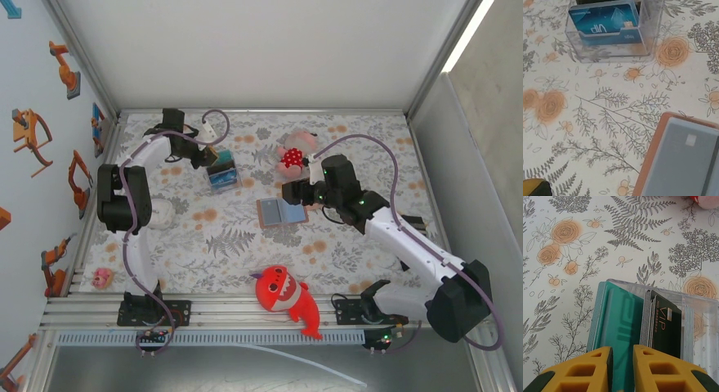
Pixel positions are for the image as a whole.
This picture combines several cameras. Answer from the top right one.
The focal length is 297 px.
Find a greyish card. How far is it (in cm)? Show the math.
Location: (687, 168)
Edge pixels: (653, 164), (708, 180)
Span in pixels = √((708 - 653)² + (180 - 164)²) = 57 px
Actual span ≈ 5.5 cm
Distance from the camera = focal length · actual span / span in pixels = 297 · 5.5 / 57 = 28.7 cm
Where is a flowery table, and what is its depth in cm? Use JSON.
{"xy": [596, 109], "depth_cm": 35.7}
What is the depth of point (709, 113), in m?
0.302
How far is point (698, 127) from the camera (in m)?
0.290
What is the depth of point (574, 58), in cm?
40.5
